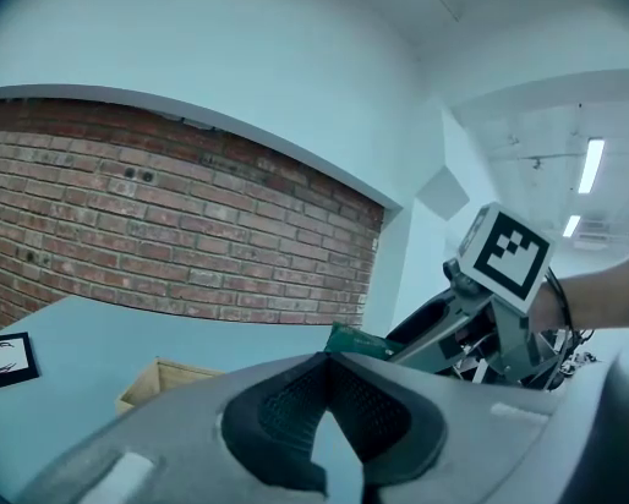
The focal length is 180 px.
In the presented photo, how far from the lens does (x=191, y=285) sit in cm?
56.9

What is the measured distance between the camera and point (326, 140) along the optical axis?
64.7cm

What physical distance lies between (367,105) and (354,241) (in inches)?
26.62

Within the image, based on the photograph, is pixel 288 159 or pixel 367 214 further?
pixel 367 214

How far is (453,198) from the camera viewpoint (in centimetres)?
87.4

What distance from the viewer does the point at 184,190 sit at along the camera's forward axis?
0.549m

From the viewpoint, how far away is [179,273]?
1.803 feet

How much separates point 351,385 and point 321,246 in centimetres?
73.6

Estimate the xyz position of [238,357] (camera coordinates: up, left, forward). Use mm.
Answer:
(-266, 199, 414)

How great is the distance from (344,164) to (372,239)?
43.2 centimetres

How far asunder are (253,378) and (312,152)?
68.9 centimetres

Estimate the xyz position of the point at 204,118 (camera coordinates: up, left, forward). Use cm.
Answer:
(43.6, 35.9, 49.0)

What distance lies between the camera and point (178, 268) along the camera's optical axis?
548 mm

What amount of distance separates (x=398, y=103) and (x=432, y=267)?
98.5 centimetres

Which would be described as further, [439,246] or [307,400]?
[439,246]

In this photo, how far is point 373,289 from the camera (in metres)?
0.937

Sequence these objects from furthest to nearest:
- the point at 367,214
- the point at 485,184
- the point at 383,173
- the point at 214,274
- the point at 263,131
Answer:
the point at 485,184
the point at 367,214
the point at 383,173
the point at 214,274
the point at 263,131

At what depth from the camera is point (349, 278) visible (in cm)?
89.1

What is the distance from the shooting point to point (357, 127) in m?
0.721

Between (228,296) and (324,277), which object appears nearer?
(228,296)

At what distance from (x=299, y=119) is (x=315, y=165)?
0.185 metres

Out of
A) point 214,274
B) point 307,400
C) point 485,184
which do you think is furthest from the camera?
point 485,184

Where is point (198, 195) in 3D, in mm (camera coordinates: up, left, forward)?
(196, 394, 573)
